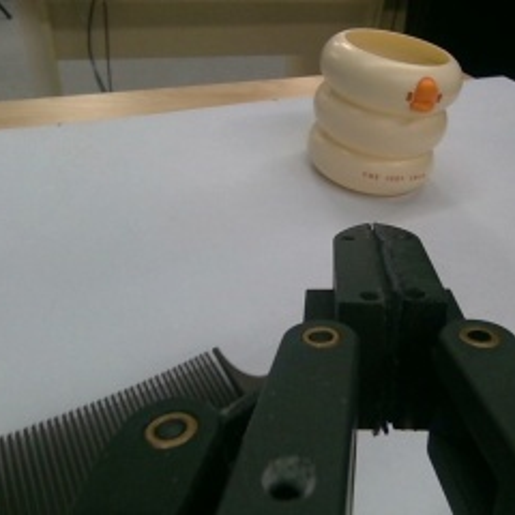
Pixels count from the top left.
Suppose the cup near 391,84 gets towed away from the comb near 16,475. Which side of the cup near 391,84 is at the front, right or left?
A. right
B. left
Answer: A
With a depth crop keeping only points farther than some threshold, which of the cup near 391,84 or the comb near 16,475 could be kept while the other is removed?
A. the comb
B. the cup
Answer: B
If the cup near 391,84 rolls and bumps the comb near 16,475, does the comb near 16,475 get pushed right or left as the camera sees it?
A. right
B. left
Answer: B
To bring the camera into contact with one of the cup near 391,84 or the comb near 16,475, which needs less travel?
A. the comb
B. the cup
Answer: A
